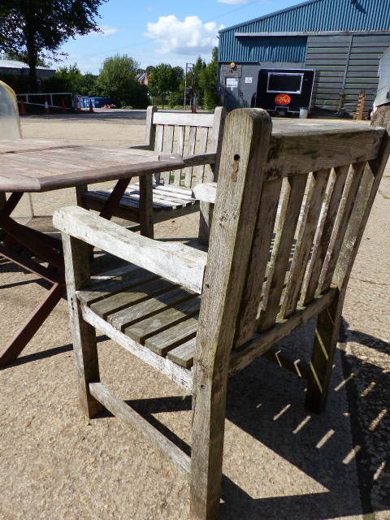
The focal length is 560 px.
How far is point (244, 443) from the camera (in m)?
1.876
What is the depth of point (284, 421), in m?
1.976
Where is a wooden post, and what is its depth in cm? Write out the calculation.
Pixel: (223, 298)
Edge pixels: (197, 516), (249, 110)
Size in pixels = √((249 − 197)² + (516 − 110)²) = 409 px
True size ≈ 94.8 cm
Depth = focal length × true size ÷ size in pixels = 560 × 94.8 ÷ 409 = 129.8 cm
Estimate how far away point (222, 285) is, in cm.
129.5
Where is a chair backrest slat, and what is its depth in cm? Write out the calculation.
Pixel: (258, 262)
Edge pixels: (239, 346), (276, 179)
Size in pixels = √((276 − 239)² + (346 − 179)²) = 171 px
True size ≈ 42.0 cm
Depth = focal length × true size ÷ size in pixels = 560 × 42.0 ÷ 171 = 137.5 cm
